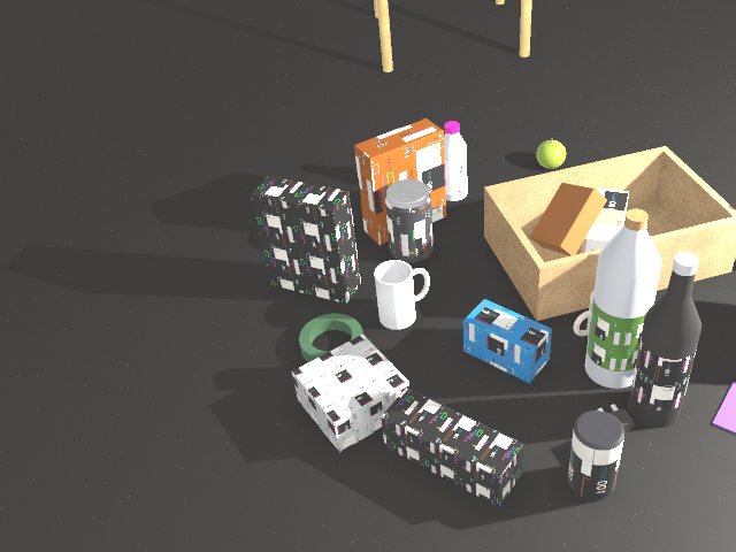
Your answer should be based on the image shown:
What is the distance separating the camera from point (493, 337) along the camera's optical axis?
1.275m

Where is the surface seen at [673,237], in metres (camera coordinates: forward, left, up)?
(1.345, -0.522, 0.066)

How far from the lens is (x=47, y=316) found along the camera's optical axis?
1523mm

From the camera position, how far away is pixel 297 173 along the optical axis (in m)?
1.830

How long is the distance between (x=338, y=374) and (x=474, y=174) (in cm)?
70.4

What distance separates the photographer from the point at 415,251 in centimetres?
151.8

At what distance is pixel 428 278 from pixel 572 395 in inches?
12.68

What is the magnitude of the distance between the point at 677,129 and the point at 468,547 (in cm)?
118.3

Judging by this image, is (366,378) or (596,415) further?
(366,378)

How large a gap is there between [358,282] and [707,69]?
1.167m

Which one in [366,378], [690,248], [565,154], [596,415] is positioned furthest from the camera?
[565,154]

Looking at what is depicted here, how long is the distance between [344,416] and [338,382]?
0.070 meters

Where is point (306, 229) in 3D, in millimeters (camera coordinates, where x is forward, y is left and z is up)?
(1388, 109, 82)

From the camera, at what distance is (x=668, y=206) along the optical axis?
1573mm

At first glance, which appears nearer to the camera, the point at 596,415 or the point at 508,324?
the point at 596,415

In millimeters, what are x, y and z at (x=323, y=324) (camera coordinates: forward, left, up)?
(1408, 79, -87)

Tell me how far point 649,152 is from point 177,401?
3.308ft

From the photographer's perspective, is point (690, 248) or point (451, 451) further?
point (690, 248)

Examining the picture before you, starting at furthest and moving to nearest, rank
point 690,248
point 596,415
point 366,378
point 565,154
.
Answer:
point 565,154 → point 690,248 → point 366,378 → point 596,415

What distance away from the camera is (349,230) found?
1409 mm

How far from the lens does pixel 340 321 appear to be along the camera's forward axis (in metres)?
1.401

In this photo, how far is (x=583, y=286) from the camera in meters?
1.366

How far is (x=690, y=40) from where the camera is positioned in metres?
2.152
